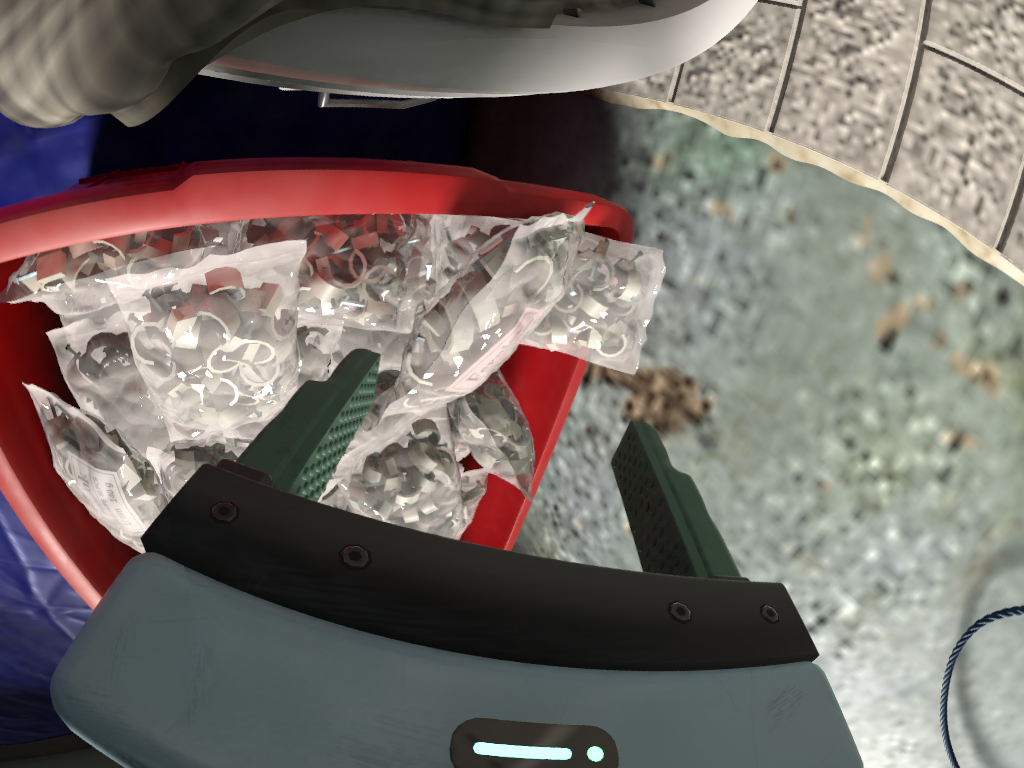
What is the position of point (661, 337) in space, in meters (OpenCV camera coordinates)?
(0.119, -0.037, 0.335)

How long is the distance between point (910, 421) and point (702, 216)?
0.657 ft

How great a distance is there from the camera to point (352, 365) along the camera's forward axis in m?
0.128

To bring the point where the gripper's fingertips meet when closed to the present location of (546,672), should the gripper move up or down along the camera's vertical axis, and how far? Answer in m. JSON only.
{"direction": "down", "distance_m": 0.026}

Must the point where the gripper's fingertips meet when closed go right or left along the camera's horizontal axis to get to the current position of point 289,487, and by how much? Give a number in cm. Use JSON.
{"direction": "left", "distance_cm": 4.1}

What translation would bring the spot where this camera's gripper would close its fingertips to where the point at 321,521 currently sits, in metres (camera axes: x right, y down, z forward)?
(-0.024, 0.011, -0.094)

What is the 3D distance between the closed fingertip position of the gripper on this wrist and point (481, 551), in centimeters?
9.1

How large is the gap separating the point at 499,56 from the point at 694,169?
25.2 centimetres

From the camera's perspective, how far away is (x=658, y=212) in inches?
12.09

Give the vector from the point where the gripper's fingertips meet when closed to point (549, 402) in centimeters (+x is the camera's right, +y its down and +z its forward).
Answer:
(3.7, 0.7, 24.4)

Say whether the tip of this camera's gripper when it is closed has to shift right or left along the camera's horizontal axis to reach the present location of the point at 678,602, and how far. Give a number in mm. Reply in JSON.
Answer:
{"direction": "right", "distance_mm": 31}

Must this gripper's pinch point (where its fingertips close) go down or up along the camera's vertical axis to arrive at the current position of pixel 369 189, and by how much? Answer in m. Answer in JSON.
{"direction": "up", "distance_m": 0.094}

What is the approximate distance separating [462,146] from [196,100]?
0.299 meters

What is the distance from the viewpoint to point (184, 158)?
11.17 inches

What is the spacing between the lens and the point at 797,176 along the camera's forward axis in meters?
0.217

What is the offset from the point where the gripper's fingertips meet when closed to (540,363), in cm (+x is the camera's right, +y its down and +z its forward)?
(2.9, -2.8, 23.9)

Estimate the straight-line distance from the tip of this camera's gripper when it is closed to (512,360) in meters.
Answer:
0.267

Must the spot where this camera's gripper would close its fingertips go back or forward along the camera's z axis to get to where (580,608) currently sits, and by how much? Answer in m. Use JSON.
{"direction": "back", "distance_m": 0.095}

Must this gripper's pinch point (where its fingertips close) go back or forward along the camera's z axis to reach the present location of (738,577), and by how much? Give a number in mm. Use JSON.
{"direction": "back", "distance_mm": 65}

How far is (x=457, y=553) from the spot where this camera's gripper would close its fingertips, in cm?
9.3
